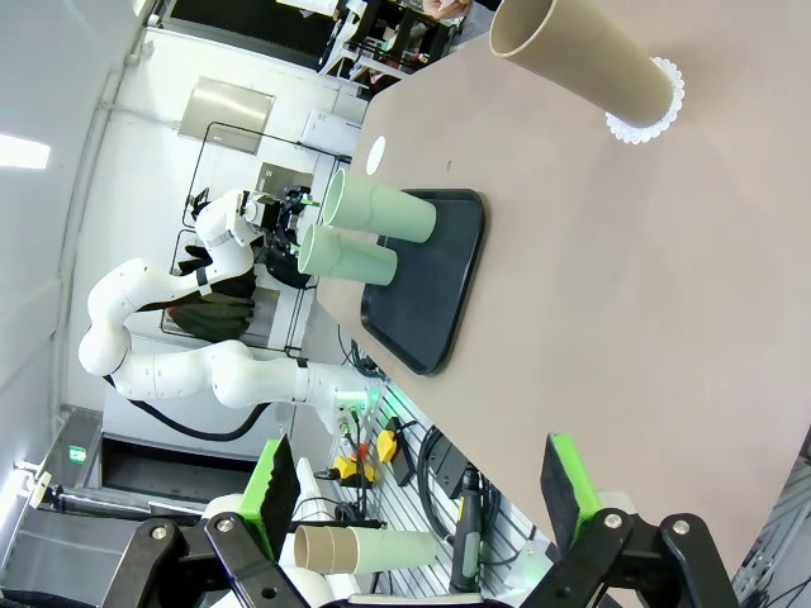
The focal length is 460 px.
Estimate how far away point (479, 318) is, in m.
0.558
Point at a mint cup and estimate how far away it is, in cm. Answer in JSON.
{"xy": [359, 203], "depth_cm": 62.7}
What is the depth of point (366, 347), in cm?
84.9
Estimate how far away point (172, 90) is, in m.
3.560
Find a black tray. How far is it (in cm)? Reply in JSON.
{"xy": [412, 316], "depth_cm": 71.0}
